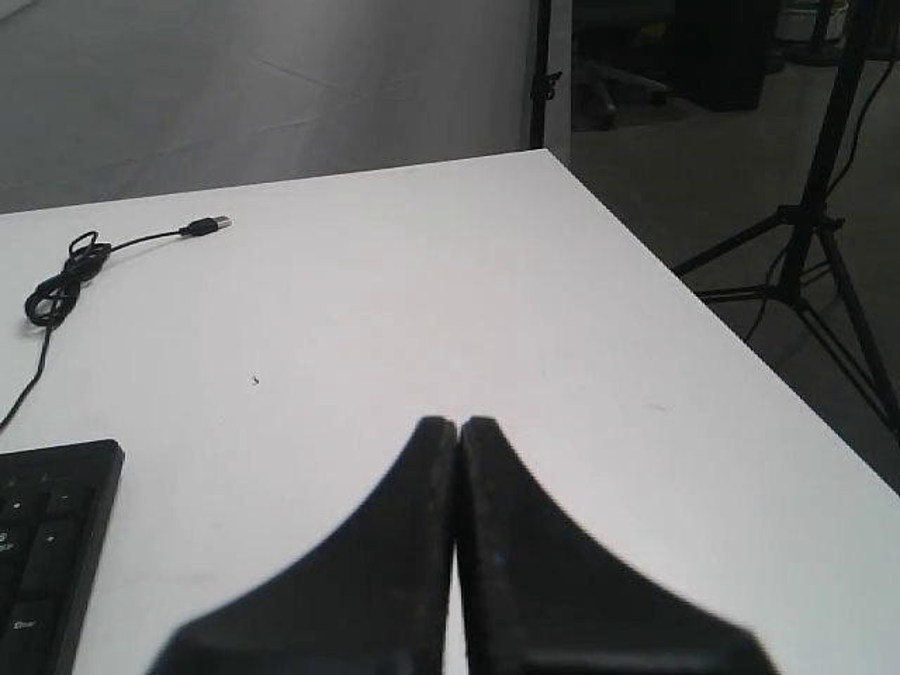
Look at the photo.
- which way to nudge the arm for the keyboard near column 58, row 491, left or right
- Left
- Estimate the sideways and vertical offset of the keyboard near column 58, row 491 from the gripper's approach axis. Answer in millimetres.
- 176 mm to the left, then 113 mm down
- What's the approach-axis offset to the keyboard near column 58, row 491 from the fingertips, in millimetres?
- 168 mm
